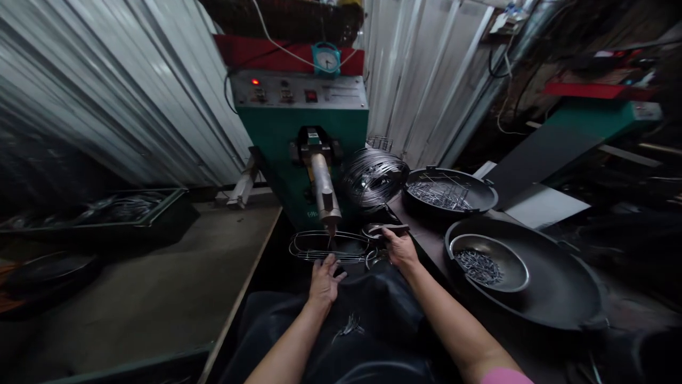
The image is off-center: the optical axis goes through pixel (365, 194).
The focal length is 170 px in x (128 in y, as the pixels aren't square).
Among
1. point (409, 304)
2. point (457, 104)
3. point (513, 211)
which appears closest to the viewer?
point (409, 304)

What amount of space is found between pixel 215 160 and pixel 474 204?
156.4 cm

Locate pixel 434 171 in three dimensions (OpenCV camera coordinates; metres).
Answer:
(0.346, -0.154, 0.843)

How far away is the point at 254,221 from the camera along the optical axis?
1.308 m

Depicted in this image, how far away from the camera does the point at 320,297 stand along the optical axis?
0.334m

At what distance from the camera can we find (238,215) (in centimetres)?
134.7

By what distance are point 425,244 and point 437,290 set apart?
1.065 ft

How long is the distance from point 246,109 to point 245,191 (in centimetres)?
27.3

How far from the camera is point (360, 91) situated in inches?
19.61

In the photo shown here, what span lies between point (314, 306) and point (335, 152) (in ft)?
1.667

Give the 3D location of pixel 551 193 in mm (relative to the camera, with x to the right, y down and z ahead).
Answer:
(1477, -22, 1338)

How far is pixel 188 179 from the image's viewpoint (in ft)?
3.877

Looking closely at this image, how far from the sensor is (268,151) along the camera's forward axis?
0.525 m

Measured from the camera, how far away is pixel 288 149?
52.7cm

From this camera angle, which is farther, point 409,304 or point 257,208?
point 257,208

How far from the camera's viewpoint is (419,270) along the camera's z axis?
13.61 inches

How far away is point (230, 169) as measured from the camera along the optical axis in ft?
3.876

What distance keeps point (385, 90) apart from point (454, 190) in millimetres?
881

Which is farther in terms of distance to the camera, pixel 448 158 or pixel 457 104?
pixel 448 158

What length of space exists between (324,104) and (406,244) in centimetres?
53.7

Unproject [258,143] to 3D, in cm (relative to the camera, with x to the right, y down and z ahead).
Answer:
(-31.5, -20.5, 50.1)

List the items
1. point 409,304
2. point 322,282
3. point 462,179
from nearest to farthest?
point 322,282
point 409,304
point 462,179

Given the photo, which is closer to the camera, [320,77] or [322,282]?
[322,282]
